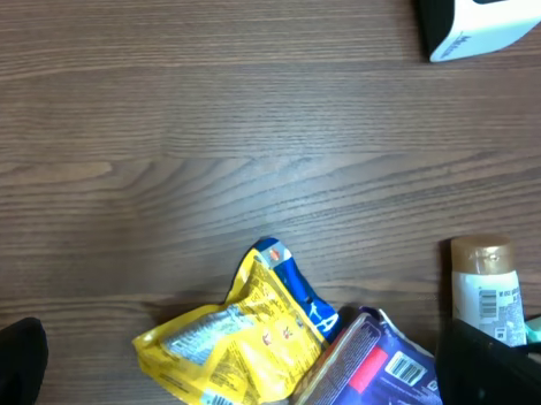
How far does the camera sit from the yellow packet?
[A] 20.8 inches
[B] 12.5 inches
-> B
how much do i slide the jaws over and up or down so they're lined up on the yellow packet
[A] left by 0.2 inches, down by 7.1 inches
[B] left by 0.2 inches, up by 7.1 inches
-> A
